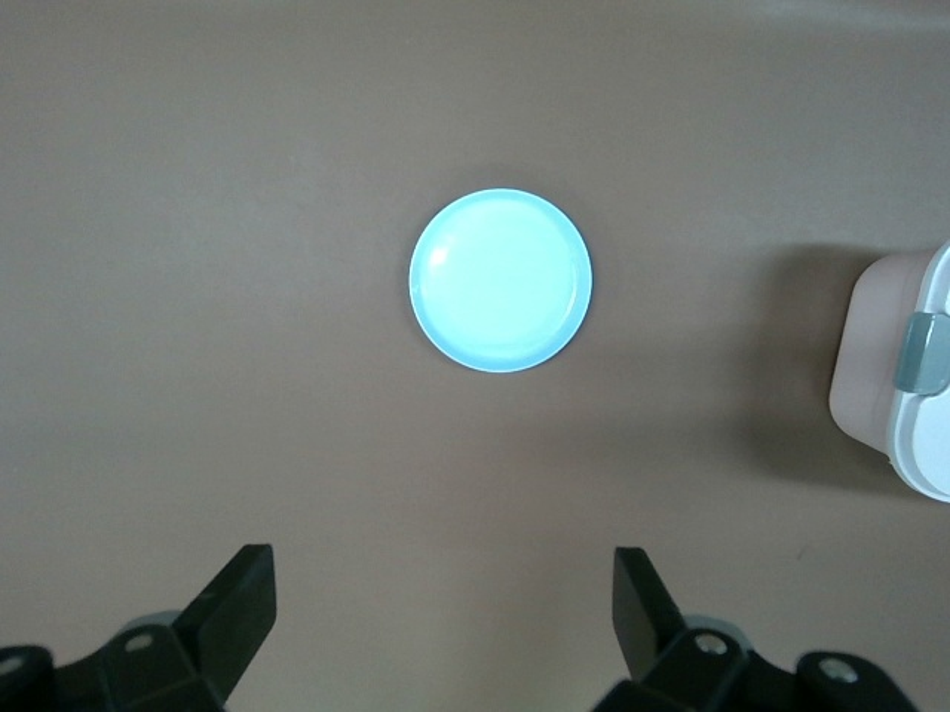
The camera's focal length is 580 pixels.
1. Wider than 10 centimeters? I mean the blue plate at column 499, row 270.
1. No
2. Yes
2
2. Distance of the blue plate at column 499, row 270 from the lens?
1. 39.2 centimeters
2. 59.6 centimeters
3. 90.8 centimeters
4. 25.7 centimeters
2
